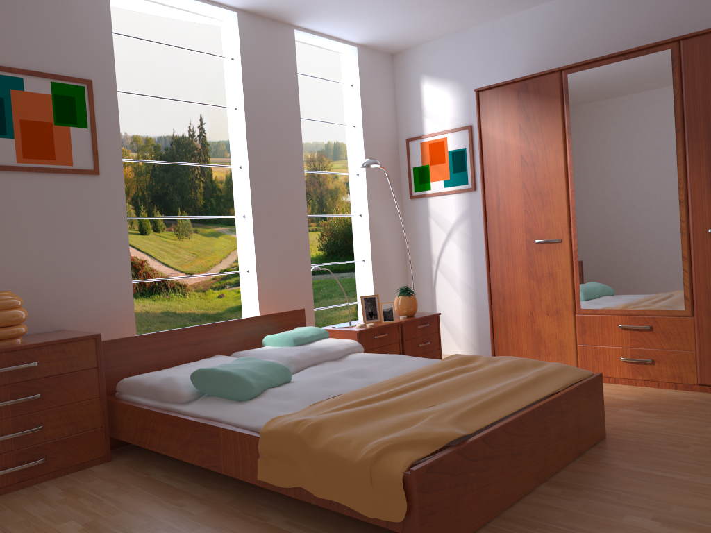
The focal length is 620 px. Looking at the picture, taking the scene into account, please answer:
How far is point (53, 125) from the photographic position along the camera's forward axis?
3.21m

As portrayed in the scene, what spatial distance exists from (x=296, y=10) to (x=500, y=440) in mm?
3267

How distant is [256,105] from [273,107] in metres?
0.15

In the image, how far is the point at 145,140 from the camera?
5826 millimetres

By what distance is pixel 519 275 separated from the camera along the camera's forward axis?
4167mm

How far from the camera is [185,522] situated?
222 centimetres

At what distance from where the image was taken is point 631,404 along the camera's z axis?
3325mm

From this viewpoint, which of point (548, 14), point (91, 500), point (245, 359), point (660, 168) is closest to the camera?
point (91, 500)

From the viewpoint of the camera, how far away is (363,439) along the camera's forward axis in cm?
200

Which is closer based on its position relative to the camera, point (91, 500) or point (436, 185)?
point (91, 500)

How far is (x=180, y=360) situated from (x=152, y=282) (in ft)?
8.57

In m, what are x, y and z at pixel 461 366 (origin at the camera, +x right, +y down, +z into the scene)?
(0.51, 0.49, 2.98)

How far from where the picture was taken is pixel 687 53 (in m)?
3.39

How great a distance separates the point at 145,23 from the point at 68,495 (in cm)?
471

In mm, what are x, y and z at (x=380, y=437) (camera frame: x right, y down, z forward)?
(83, 560, 2016)

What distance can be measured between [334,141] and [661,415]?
4.74 m

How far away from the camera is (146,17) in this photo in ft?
19.2

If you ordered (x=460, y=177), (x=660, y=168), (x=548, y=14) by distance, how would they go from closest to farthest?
(x=660, y=168), (x=548, y=14), (x=460, y=177)

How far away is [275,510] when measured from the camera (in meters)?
2.27

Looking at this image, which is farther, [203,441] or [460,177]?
[460,177]

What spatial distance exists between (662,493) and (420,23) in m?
3.63

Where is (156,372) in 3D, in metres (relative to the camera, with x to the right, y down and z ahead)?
(-1.00, 0.53, 3.09)
